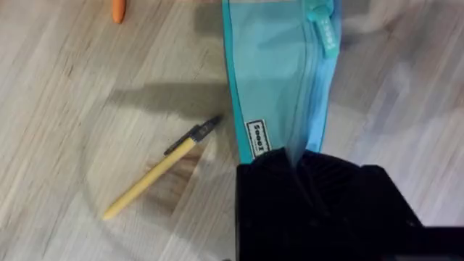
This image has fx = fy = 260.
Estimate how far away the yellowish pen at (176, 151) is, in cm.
25.2
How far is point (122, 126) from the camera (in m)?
0.256
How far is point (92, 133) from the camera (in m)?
0.253
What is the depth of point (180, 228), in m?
0.264
